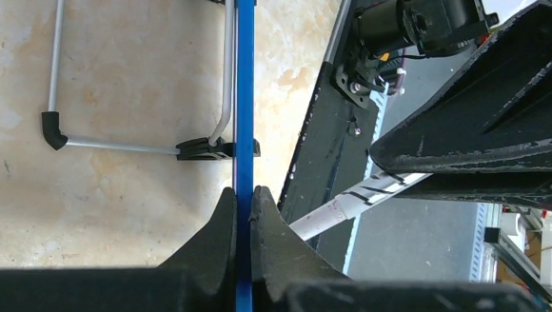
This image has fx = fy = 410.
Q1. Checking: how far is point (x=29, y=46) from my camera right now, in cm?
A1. I'd estimate 25.6 centimeters.

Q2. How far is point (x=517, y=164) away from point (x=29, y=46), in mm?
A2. About 277 millimeters apart.

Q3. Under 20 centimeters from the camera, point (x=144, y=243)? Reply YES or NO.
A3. NO.

